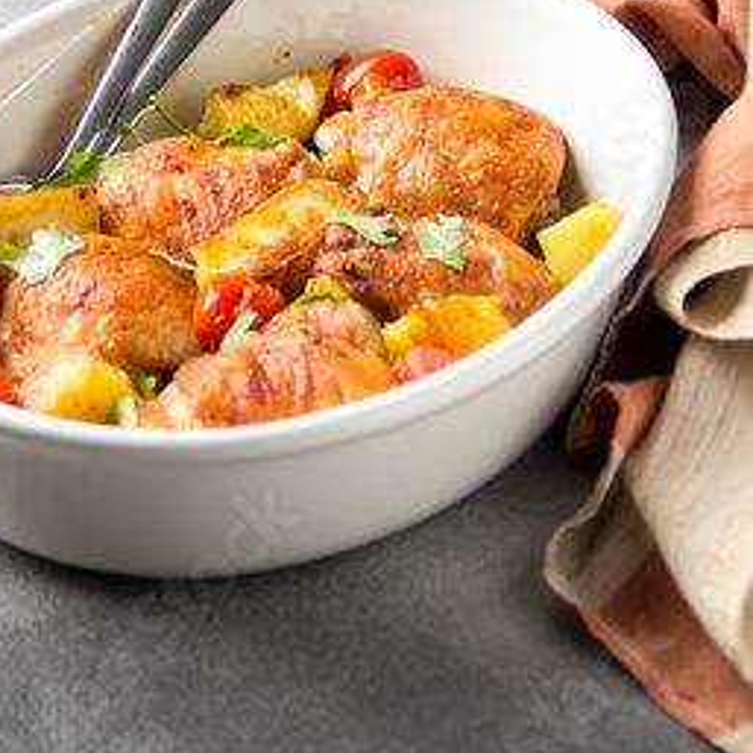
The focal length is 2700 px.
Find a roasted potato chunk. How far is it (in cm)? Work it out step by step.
Pixel: (276, 235)
Endpoints: (197, 282), (350, 191)
Apparent size = √((350 − 197)² + (282 − 191)²) = 178 px
Actual size ≈ 5.3 cm
Depth = focal length × actual size ÷ apparent size = 2700 × 5.3 ÷ 178 = 80.4 cm
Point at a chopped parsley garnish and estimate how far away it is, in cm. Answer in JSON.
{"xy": [33, 253], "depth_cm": 80.9}
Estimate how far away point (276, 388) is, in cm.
73.2
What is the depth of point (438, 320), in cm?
76.1
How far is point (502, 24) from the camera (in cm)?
88.2
